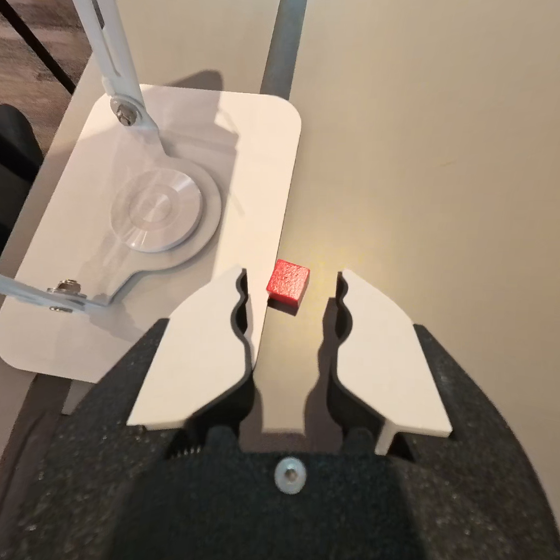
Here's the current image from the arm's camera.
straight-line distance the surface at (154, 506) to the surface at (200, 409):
2.0 centimeters.
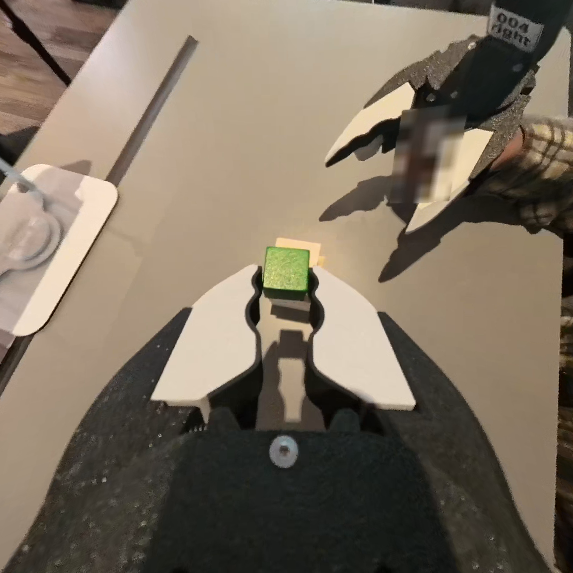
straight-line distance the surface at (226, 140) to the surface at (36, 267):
30.9 centimeters.
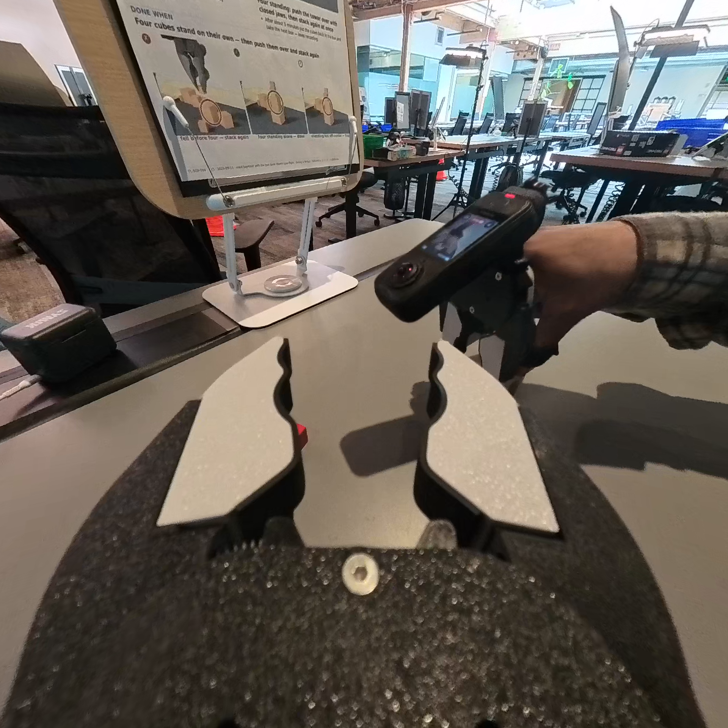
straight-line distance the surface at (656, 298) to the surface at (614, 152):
187.3 centimeters.
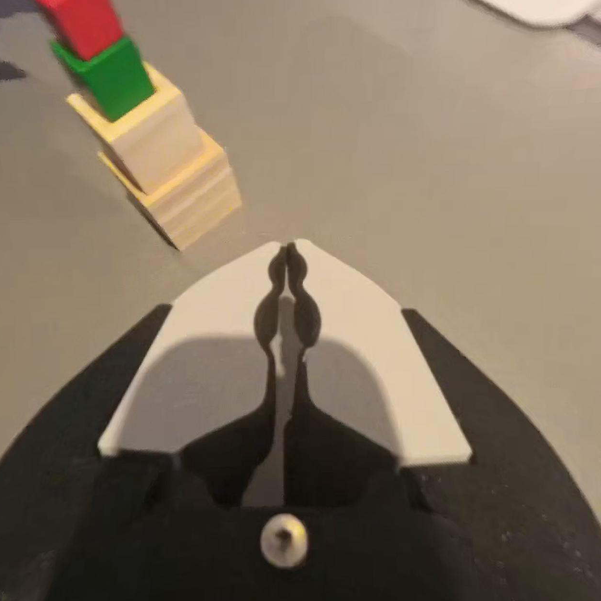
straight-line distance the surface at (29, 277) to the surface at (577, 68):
39.2 centimeters.
